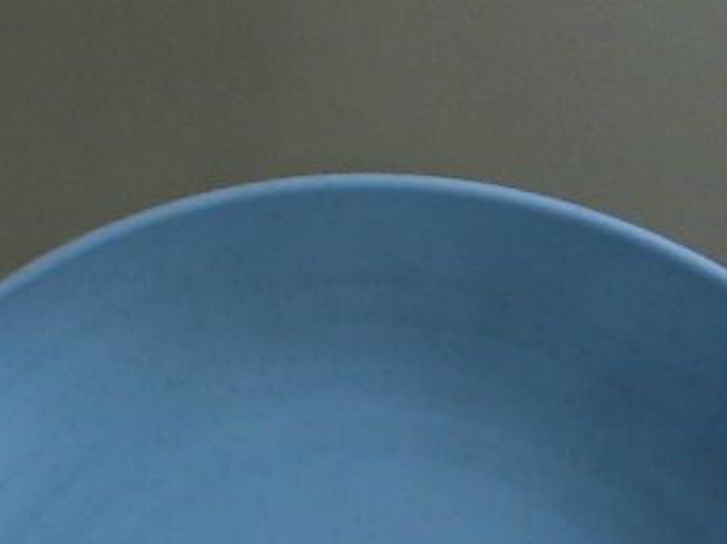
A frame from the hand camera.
<question>Estimate the true distance between the spot at (151,390) and the spot at (570,170). I need it in cm.</question>
<answer>8.9 centimetres.</answer>
<question>For the log: distance between the spot at (350,406) and the spot at (596,91) in cm?</question>
<answer>7.7 centimetres.</answer>
<question>Now find how far the spot at (570,365) is from the spot at (112,247). I need it in cm.</question>
<answer>8.0 centimetres.</answer>
<question>What distance separates the spot at (570,170) from the camera in cm?</question>
<answer>18.8 centimetres.</answer>
<question>Compared with the spot at (112,247), is the spot at (19,216) closer to the camera?</question>
<answer>No.</answer>
